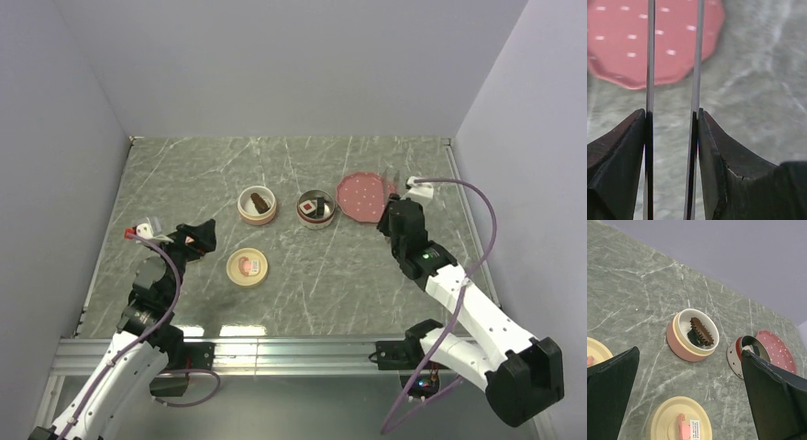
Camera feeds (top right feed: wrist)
- what's the forward distance to the pink dotted plate near (621, 24) from the fingertips along the approach axis
Round it. Spell it out.
- twenty centimetres
- how far left-right is the pink dotted plate near (621, 24) relative to the hand
Round it. Spell it out.
- seven centimetres left
